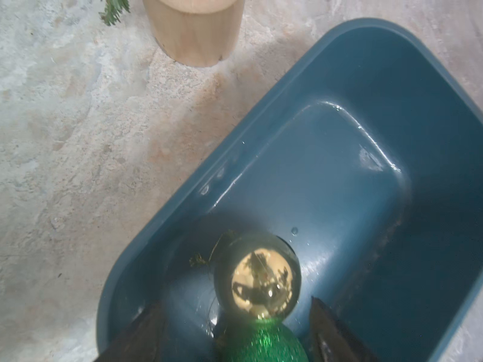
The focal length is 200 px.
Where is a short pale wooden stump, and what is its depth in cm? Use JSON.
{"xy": [195, 31], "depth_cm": 13.4}
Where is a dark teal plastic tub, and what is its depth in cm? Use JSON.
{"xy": [428, 94], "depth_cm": 14.4}
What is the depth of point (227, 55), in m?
0.168
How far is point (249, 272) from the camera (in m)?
0.120
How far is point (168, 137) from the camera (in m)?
0.162
